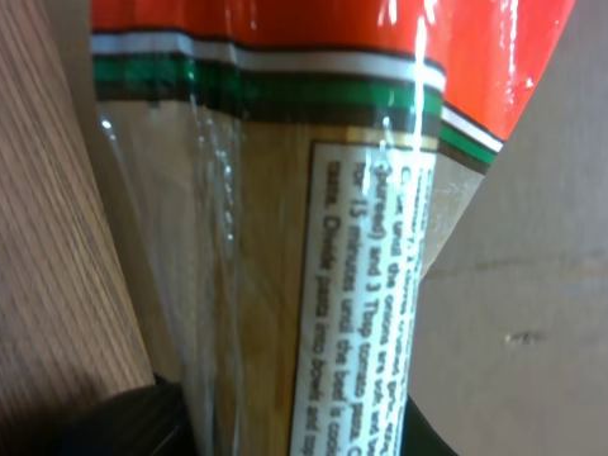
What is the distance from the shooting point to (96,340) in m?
0.212

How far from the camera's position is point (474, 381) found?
23.8 centimetres

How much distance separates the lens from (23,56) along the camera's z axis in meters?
0.195

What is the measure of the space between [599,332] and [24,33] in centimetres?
33.2

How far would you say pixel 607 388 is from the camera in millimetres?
223

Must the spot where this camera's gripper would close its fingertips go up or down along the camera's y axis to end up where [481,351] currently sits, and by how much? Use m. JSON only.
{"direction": "down", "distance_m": 0.037}

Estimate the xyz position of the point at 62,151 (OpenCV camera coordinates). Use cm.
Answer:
(-12.3, -3.9, 21.0)

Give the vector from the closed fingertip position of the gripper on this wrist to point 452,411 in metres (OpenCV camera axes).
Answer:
(0.088, 0.076, 0.150)

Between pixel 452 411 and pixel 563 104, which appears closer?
pixel 563 104

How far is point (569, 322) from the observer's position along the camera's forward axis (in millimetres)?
220

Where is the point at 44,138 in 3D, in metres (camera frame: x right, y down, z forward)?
(-0.126, -0.043, 0.200)

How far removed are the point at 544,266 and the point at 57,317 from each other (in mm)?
246

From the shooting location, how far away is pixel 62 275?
0.198 metres

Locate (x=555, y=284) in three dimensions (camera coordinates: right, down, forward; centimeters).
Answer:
(13.6, 3.0, 21.8)

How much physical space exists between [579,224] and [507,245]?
37mm

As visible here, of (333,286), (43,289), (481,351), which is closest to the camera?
(333,286)

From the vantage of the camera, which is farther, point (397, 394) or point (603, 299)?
point (603, 299)

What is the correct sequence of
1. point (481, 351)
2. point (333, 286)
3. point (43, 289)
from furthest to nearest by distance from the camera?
point (481, 351) > point (43, 289) > point (333, 286)

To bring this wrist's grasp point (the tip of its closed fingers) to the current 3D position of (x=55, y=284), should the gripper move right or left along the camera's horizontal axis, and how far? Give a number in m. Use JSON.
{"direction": "left", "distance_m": 0.118}

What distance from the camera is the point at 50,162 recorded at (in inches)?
7.92

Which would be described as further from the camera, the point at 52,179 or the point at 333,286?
the point at 52,179

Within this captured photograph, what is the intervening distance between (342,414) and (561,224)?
0.664 ft

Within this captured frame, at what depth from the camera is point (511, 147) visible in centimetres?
20.9

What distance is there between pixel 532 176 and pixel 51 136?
0.805 ft

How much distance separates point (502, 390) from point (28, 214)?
10.42 inches

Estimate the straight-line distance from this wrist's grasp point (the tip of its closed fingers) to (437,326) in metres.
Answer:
0.162

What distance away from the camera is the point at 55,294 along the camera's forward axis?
19.2 centimetres
